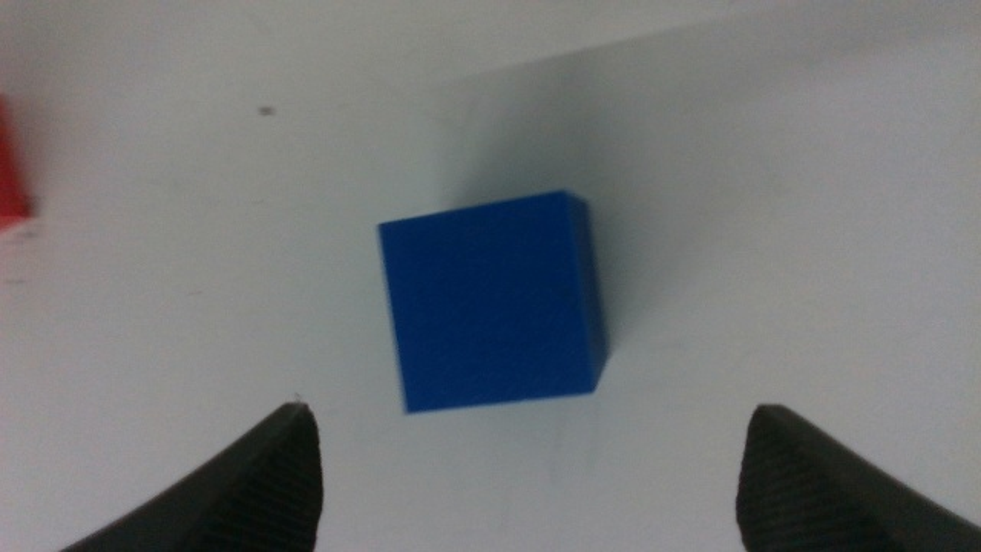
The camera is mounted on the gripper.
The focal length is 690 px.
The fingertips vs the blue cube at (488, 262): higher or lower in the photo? lower
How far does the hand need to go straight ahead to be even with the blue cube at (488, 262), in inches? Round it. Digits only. 3
